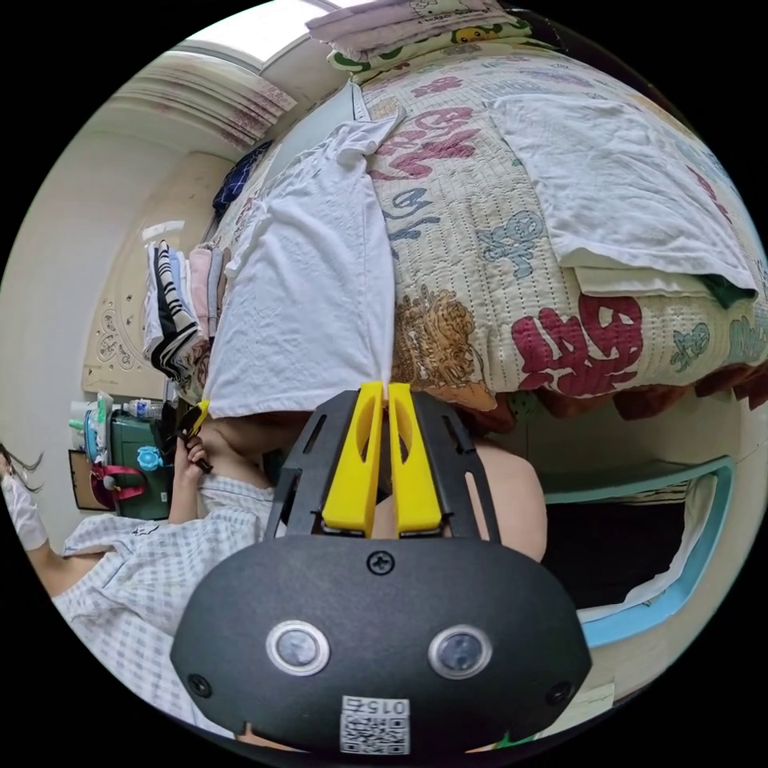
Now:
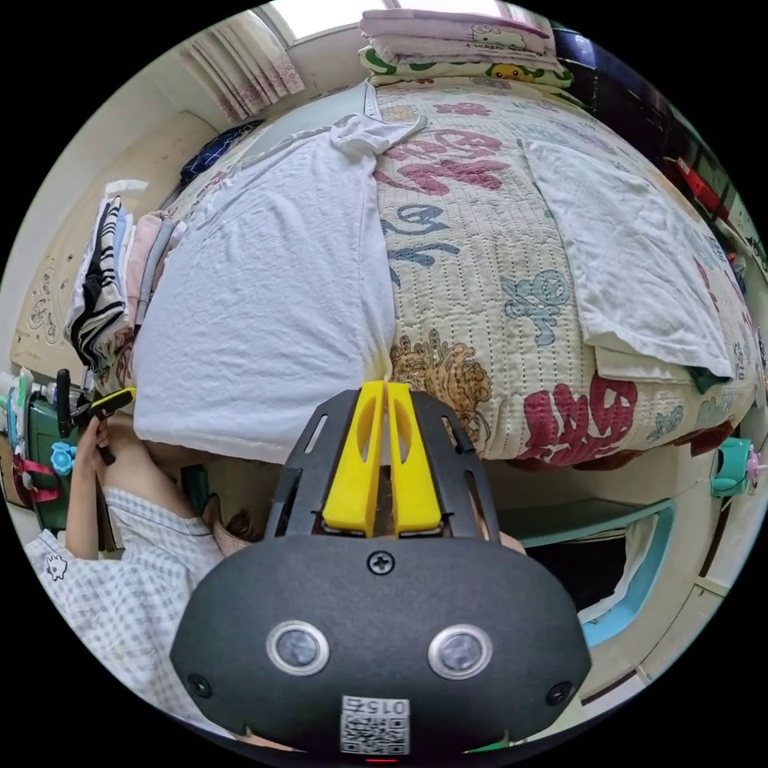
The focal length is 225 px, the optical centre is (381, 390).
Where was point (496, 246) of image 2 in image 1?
[470, 205]
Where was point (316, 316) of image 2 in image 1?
[340, 296]
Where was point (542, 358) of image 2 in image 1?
[522, 288]
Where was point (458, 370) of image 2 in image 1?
[444, 311]
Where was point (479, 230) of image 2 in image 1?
[455, 196]
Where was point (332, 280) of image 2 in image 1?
[348, 267]
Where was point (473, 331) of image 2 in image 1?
[453, 278]
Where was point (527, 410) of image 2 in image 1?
[515, 336]
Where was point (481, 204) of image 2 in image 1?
[457, 173]
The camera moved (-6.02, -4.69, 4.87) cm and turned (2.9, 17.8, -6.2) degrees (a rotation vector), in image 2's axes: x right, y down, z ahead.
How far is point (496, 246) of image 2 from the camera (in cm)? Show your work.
In image 1: (470, 205)
Lens distortion: too large to triangulate
Depth by eye ≈ 18.7 cm
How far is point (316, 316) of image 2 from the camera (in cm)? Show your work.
In image 1: (340, 296)
Lens distortion: small
Corrected for the turn = (340, 296) rotated by (-2.9, -17.8, 6.2) degrees = (274, 292)
Shift in x = 274 − 316 = -42 px
Pixels from centre = 274 − 381 = -107 px
Depth = (focal length × move right − pixels from centre × move ahead) ÷ shift = (225 × (-6.02) − (-107) × 4.87) ÷ (-42) = (-1354.5 − (-521.09)) ÷ (-42) = -833.41 ÷ (-42) = 19.8 cm
